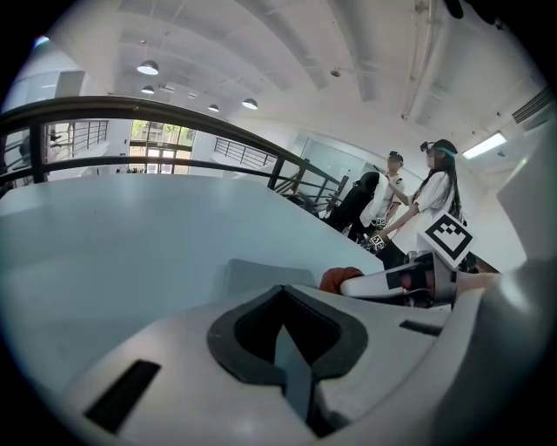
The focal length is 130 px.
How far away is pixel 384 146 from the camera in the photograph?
2.523 meters

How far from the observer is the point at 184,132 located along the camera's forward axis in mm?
4468

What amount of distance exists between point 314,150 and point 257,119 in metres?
2.504

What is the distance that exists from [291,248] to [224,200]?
10.25 inches

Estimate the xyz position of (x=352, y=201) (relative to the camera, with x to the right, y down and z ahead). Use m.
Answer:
(0.572, -0.148, 0.945)

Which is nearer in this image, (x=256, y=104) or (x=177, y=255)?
(x=177, y=255)

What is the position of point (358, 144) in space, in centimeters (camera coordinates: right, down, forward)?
(208.0, -201.2, 285.9)

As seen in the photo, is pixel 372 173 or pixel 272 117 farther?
pixel 272 117

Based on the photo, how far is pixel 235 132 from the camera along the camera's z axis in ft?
2.086

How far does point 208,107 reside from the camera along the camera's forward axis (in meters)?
3.883

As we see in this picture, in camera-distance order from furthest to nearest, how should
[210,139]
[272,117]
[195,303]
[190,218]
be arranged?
[210,139] > [272,117] > [190,218] > [195,303]

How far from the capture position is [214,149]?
18.151 ft

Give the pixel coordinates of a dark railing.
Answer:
[174, 113]

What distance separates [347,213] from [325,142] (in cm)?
451.4

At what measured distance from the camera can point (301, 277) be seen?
0.232m

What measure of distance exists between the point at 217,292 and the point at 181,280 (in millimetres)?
51

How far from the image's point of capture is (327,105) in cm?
293.2

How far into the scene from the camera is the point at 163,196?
0.925 ft
